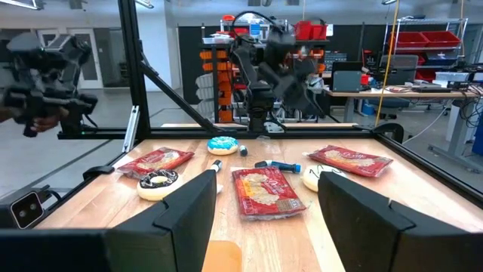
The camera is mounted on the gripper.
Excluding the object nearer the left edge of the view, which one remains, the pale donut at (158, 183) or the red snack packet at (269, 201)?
the red snack packet
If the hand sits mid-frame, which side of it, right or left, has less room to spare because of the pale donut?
left
